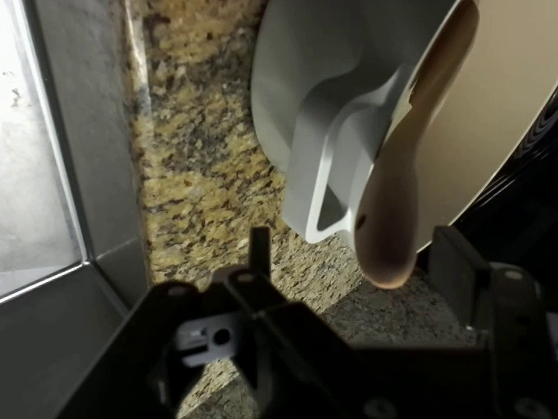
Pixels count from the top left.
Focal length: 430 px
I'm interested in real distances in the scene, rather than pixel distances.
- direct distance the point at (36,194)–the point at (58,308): 0.118 m
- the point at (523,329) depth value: 0.092 m
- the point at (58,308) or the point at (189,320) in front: the point at (189,320)
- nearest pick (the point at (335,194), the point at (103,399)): the point at (103,399)
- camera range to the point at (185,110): 0.238 m
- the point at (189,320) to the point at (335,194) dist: 0.125 m
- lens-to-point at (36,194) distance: 0.374 m
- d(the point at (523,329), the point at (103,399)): 0.087 m
